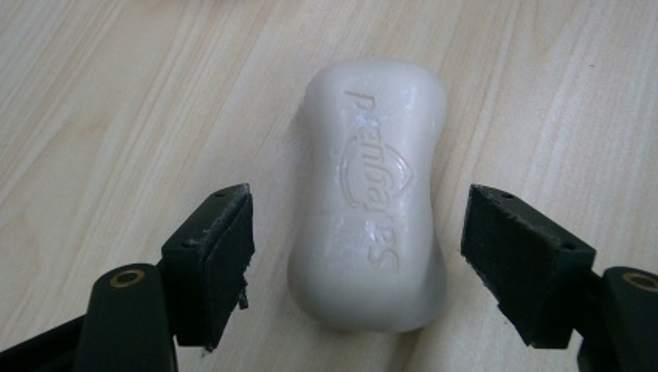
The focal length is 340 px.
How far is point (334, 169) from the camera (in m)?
0.107
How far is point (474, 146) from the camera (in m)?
0.135
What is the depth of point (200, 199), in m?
0.142
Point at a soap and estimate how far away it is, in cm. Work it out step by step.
Location: (371, 199)
Opposite edges: (367, 61), (367, 329)
Size in pixels = 329 - 61 = 268 px
Actual size: about 8.8 cm
Distance from the camera = focal length * actual size / size in pixels = 340 * 8.8 / 268 = 11.2 cm
